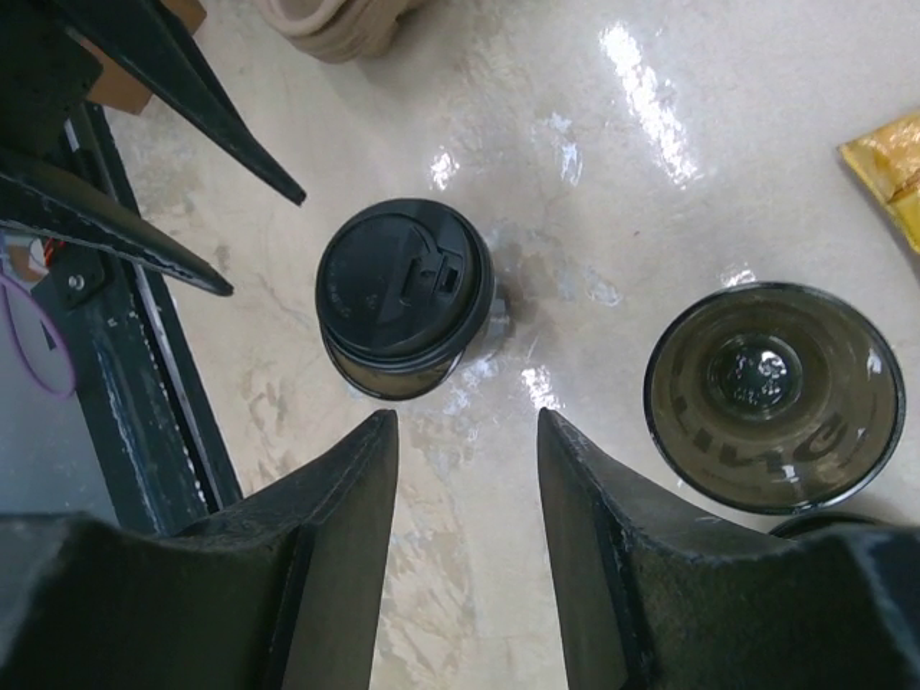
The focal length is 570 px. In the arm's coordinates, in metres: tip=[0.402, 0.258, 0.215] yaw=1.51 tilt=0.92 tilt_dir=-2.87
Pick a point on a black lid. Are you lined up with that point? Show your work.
Black lid: at (400, 283)
Going straight down, the gripper lands at: (603, 377)
Error right in the picture ≈ -0.075 m
Error up in the picture ≈ 0.047 m
Picture right, in the arm's axes = (cos(yaw), sin(yaw)) = (cos(1.51), sin(1.51)) = (0.061, 0.998)
Picture up, in the arm's axes = (-sin(yaw), cos(yaw)) = (-0.998, 0.061)
Move = error right · picture right + error up · picture up = -0.075 · (0.061, 0.998) + 0.047 · (-0.998, 0.061) = (-0.051, -0.072) m
New position = tip + move = (0.402, 0.258) + (-0.051, -0.072) = (0.351, 0.186) m
Distance to move = √((-0.051)² + (-0.072)²) = 0.088 m
Lined up (within 0.02 m)? 0.088 ≥ 0.02, so no
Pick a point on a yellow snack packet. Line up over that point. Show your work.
Yellow snack packet: at (883, 157)
Going straight down, the gripper lands at: (603, 377)
Error right in the picture ≈ 0.131 m
Error up in the picture ≈ 0.105 m
Picture right, in the arm's axes = (cos(yaw), sin(yaw)) = (cos(1.51), sin(1.51)) = (0.061, 0.998)
Picture up, in the arm's axes = (-sin(yaw), cos(yaw)) = (-0.998, 0.061)
Move = error right · picture right + error up · picture up = 0.131 · (0.061, 0.998) + 0.105 · (-0.998, 0.061) = (-0.097, 0.137) m
New position = tip + move = (0.402, 0.258) + (-0.097, 0.137) = (0.305, 0.395) m
Distance to move = √((-0.097)² + 0.137²) = 0.168 m
Lined up to begin with (within 0.02 m)? 0.168 ≥ 0.02, so no
